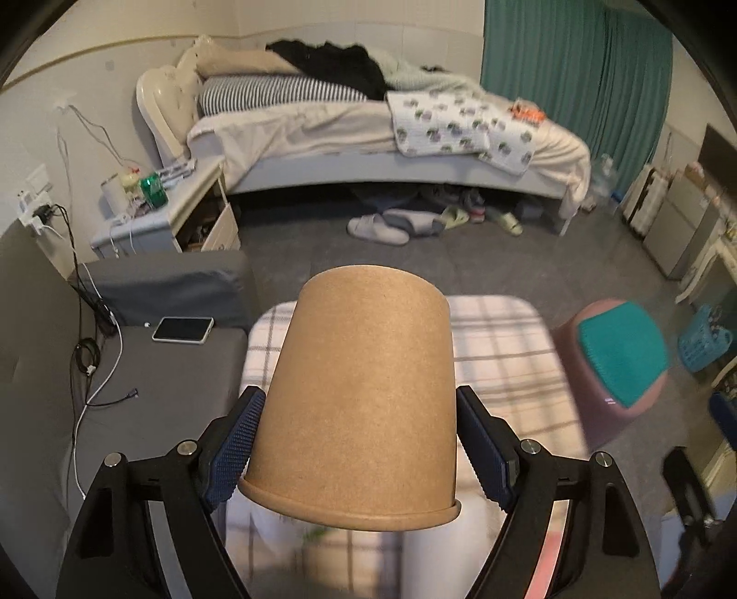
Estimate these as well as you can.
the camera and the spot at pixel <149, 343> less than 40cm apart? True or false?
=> false
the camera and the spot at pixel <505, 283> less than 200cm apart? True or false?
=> true
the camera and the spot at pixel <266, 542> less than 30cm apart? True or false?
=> true
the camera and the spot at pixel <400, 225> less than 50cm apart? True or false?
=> false
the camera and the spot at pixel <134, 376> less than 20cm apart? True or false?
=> false
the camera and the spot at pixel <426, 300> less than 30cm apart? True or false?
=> true
